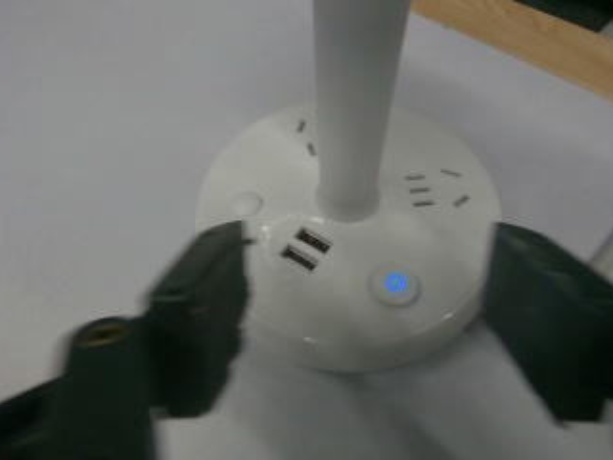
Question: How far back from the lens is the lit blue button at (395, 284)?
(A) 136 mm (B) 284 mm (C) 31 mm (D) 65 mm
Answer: (A)

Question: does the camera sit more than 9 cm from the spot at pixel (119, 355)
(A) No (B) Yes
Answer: (A)

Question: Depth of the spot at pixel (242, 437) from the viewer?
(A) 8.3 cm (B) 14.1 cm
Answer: (B)

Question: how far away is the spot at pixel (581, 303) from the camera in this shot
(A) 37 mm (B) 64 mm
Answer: (B)

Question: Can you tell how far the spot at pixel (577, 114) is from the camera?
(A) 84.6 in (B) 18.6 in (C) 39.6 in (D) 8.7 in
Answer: (D)

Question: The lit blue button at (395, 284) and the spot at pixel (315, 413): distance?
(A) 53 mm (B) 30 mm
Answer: (A)

